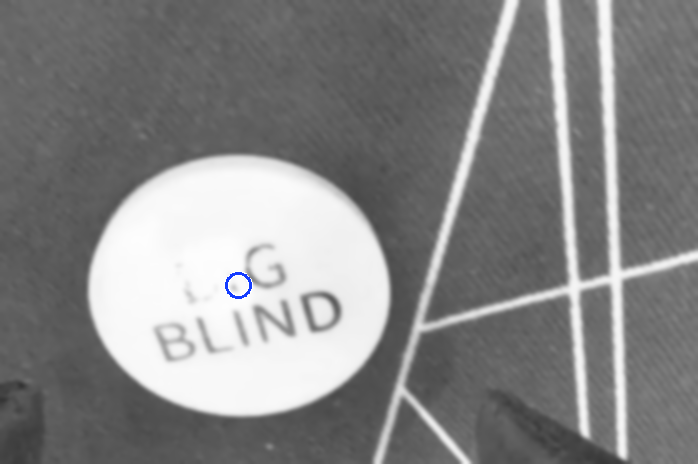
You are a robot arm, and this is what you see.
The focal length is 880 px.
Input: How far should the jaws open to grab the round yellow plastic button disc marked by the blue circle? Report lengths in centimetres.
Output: 5.1 cm
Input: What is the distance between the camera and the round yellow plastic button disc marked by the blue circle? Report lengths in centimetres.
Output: 14.6 cm
